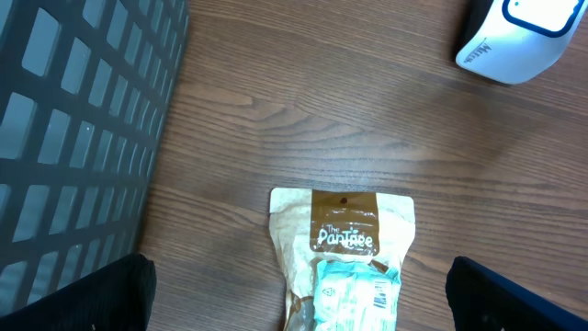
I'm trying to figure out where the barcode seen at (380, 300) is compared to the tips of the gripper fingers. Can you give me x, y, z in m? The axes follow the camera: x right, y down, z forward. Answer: (0.079, 0.087, 0.173)
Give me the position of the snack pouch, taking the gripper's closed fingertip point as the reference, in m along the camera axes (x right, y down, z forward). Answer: (0.048, 0.033, 0.200)
